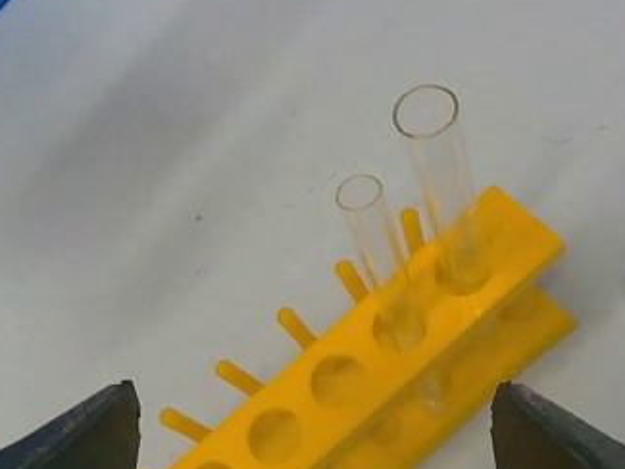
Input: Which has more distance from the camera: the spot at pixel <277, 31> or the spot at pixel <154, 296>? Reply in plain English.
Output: My answer is the spot at pixel <277, 31>.
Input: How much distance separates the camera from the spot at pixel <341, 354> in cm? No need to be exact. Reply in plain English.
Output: Around 29 cm.
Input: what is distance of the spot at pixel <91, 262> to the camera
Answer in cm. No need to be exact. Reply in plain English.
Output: It's about 47 cm away.
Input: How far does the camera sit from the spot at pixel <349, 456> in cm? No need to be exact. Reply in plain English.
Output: The spot at pixel <349, 456> sits about 34 cm away.
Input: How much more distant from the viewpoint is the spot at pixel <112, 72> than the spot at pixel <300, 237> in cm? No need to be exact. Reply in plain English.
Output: The spot at pixel <112, 72> is farther by 12 cm.
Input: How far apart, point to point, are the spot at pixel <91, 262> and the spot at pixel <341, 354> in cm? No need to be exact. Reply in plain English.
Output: About 24 cm apart.
